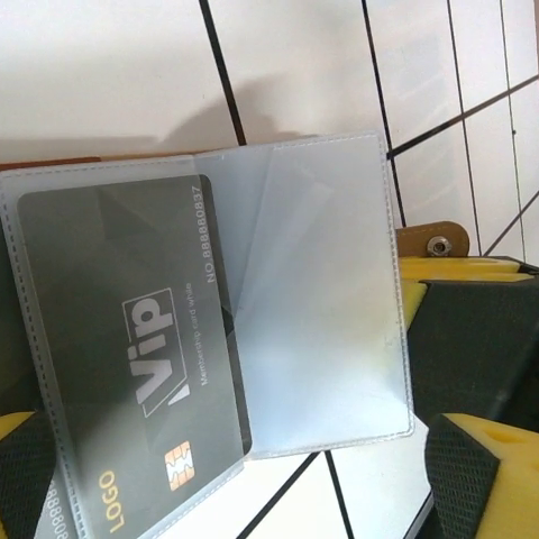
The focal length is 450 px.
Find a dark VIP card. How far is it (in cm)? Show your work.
Position in the image: (125, 255)
Edges: (110, 184), (170, 511)
Size in pixels = √((170 − 110)² + (511 − 184)²) = 332 px
Real size ≈ 8.5 cm
Distance = focal length × real size ÷ size in pixels = 450 × 8.5 ÷ 332 = 11.5 cm
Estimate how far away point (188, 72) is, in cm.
13.5
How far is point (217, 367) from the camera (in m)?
0.126
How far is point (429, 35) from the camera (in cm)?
24.6
